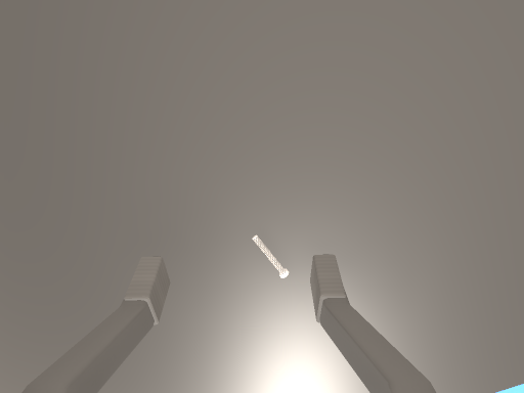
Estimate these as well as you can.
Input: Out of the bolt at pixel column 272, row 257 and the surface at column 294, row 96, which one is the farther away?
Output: The bolt at pixel column 272, row 257.
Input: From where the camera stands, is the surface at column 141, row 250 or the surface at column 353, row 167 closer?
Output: The surface at column 353, row 167.
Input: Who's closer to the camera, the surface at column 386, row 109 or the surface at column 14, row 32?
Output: The surface at column 386, row 109.
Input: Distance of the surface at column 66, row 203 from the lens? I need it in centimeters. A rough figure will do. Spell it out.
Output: Sixteen centimetres.
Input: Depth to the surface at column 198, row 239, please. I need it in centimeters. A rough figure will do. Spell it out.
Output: Fifteen centimetres.
